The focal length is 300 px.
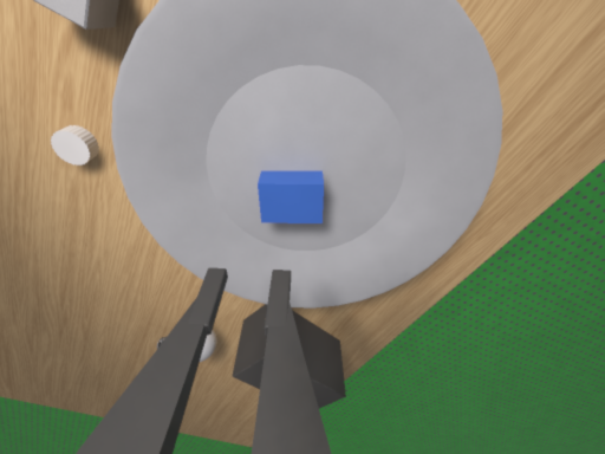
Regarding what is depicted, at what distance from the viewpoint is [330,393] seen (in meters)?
0.28

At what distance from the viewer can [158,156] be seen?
19.5 centimetres

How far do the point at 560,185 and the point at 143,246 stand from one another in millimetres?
330

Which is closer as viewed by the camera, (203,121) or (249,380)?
(203,121)

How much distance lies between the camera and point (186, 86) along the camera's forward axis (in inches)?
6.80

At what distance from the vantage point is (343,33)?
6.24 inches

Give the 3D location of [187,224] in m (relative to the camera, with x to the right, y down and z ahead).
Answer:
(-0.087, -0.002, 0.226)

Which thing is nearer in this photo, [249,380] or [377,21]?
[377,21]

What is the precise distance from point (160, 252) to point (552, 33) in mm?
307

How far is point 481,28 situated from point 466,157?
7.0 cm

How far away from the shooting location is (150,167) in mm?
197

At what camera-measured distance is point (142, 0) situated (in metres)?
0.16

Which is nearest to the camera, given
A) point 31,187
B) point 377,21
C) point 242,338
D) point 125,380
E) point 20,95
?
point 377,21

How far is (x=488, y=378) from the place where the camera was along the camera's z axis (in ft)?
6.84

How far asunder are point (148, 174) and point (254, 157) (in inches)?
2.79

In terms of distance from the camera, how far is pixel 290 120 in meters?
0.19

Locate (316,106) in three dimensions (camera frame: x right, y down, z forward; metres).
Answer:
(0.008, -0.074, 0.186)
